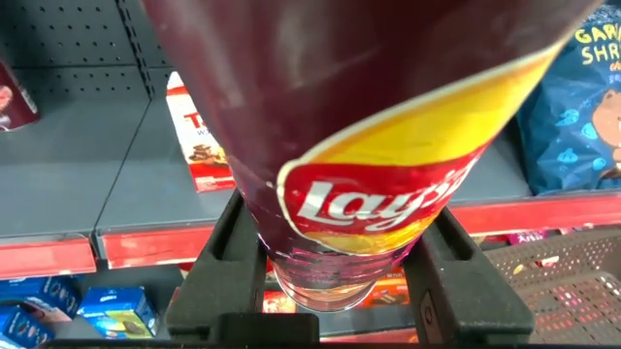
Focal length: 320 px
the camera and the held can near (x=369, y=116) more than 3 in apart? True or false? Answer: False
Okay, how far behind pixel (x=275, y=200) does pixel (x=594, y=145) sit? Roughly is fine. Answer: 12 in
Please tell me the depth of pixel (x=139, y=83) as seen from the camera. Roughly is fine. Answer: 21 in
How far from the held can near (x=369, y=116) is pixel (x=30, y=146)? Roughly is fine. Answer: 23 in
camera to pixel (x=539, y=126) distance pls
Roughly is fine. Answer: 15 in
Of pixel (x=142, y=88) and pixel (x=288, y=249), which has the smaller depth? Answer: Pixel (x=288, y=249)
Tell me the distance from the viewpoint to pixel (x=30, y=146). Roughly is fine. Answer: 18 in
